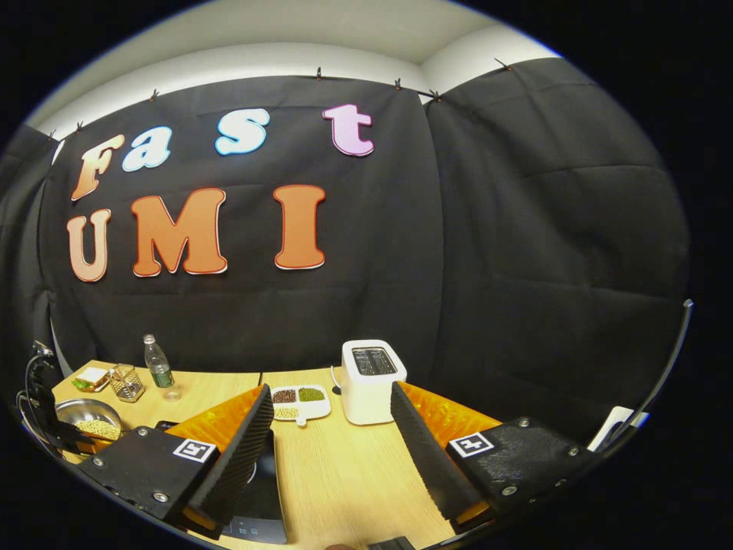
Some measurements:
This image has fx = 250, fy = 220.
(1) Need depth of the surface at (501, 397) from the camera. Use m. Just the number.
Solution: 0.649
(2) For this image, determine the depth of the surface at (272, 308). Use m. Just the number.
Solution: 0.755
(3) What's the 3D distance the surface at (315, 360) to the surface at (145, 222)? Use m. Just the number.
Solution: 0.838
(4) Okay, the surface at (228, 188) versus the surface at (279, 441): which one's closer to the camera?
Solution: surface at (279, 441)
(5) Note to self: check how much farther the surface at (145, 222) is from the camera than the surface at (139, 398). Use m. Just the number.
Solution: 0.175
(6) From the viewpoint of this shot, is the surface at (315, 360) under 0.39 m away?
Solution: No.
